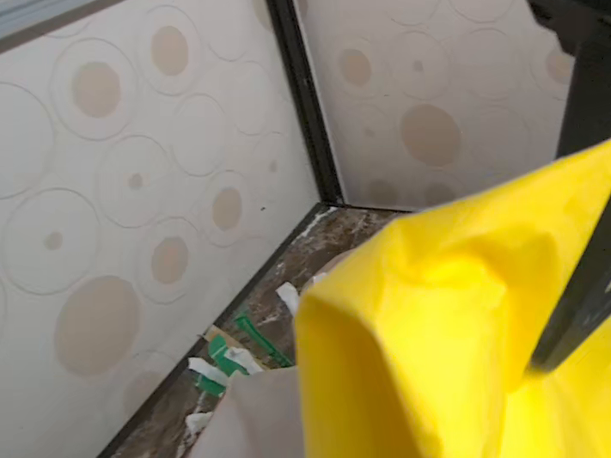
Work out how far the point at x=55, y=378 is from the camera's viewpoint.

About 71.8 centimetres

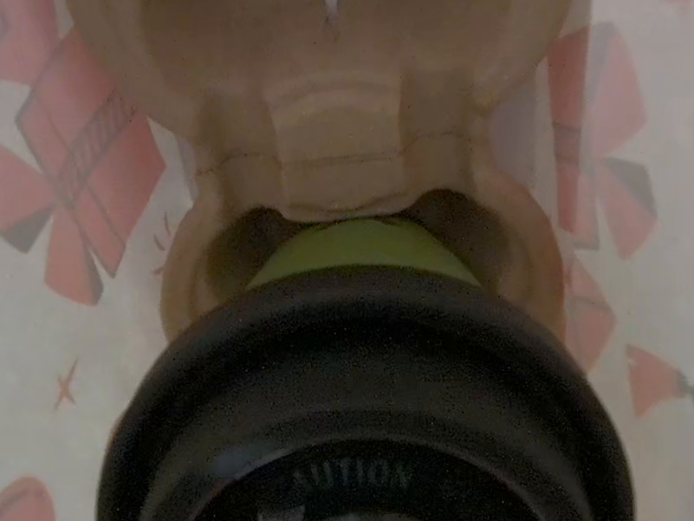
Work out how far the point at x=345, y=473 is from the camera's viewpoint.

About 7.6 centimetres

